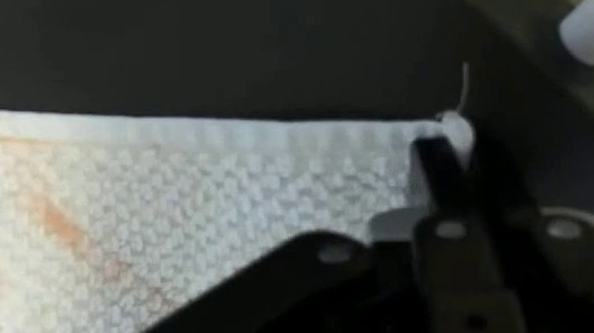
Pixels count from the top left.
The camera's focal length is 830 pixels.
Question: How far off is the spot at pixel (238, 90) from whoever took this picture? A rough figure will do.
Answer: 0.18 metres

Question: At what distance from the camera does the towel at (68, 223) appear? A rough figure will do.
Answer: 0.21 metres

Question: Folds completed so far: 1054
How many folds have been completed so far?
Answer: So far, 1054 folds have been completed.

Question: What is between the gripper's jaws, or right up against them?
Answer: the cloth's corner

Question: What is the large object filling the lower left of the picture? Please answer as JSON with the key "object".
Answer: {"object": "white textured cloth"}

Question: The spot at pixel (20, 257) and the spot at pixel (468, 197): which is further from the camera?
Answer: The spot at pixel (20, 257)

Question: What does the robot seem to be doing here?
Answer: It seems to be grasping a piece of fabric by its corner, perhaps to move or fold it.

